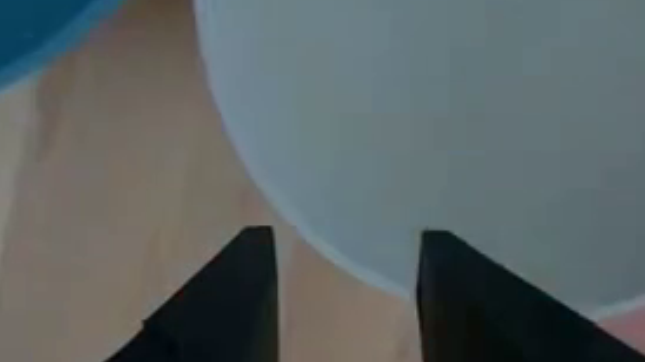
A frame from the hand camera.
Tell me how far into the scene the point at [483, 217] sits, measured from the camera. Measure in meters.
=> 0.190 m
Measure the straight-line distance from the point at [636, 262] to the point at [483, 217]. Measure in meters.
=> 0.035 m
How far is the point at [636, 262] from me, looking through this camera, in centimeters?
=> 18.4 cm
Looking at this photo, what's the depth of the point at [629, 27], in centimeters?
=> 22.3 cm
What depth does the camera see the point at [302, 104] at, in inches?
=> 7.0 in
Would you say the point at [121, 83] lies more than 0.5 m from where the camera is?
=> Nope
